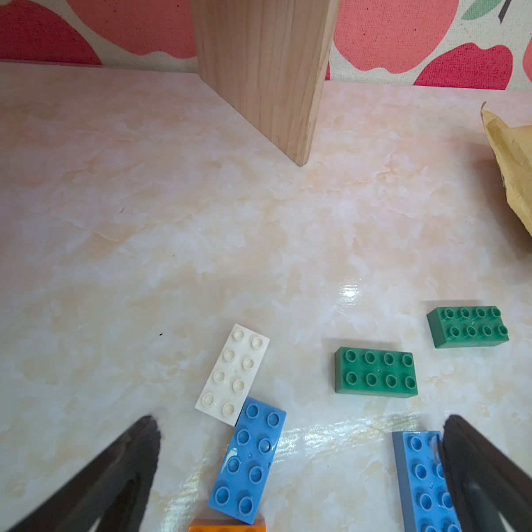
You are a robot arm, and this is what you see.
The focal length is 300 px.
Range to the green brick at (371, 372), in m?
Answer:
0.242 m.
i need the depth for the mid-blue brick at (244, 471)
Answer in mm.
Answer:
198 mm.
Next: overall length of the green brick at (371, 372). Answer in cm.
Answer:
6.6 cm.
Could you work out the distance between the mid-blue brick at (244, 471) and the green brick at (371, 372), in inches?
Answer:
4.5 in.
